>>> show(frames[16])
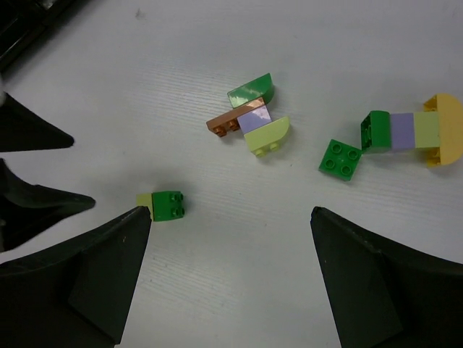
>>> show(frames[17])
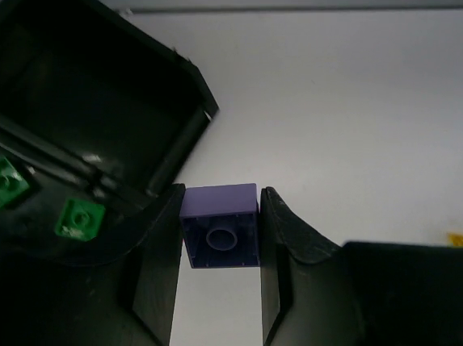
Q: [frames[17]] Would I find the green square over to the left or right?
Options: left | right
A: left
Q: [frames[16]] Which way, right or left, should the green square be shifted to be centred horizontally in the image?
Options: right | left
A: left
